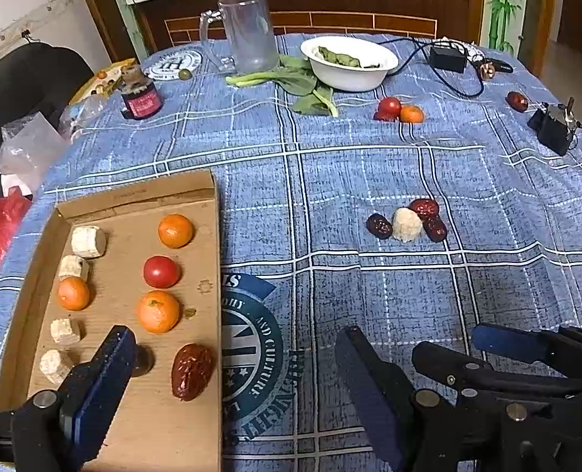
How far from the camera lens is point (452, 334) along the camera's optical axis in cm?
24.9

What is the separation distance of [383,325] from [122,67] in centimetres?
136.4

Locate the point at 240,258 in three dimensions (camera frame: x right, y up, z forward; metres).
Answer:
(-0.047, -0.021, 0.308)

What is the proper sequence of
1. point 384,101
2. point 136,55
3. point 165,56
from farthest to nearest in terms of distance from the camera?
1. point 136,55
2. point 165,56
3. point 384,101

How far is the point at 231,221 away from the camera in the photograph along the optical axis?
337 millimetres

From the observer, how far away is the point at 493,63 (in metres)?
0.52

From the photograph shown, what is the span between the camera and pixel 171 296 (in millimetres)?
260

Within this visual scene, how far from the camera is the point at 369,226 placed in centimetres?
31.5

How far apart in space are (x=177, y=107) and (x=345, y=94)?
10.57 inches

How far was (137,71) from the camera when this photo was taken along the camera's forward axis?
0.43m

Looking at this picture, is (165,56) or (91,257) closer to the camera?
(91,257)

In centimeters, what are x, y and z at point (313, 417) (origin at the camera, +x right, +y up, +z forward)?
(2.1, -13.1, 21.6)

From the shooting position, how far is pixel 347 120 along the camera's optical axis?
404 mm

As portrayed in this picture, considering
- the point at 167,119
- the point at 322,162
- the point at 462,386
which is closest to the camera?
the point at 462,386

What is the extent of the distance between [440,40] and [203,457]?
2.641 ft

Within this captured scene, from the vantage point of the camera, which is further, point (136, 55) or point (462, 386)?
point (136, 55)

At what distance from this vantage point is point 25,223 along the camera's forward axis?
0.35 meters

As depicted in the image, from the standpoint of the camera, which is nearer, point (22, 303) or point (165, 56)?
point (22, 303)

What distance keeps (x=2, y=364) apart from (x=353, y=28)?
1.12m

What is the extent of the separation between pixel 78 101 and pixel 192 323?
1.12 metres

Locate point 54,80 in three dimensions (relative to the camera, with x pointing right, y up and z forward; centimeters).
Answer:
(-88.9, 62.2, 95.1)

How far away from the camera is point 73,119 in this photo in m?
0.87

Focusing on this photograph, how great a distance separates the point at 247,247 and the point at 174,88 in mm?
394
